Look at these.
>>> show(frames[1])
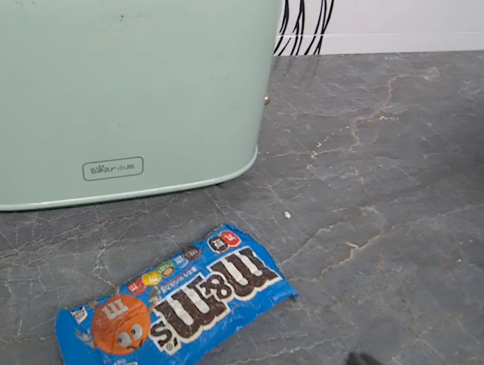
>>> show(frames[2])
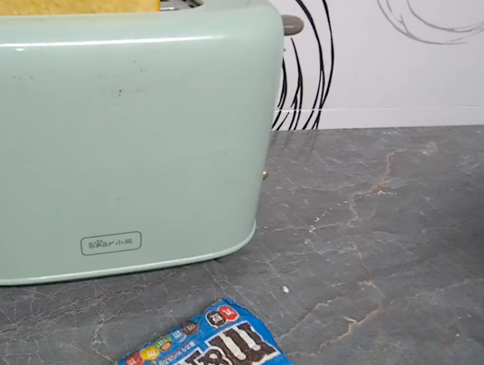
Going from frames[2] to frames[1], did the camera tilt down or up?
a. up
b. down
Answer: b
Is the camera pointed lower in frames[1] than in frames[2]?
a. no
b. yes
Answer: b
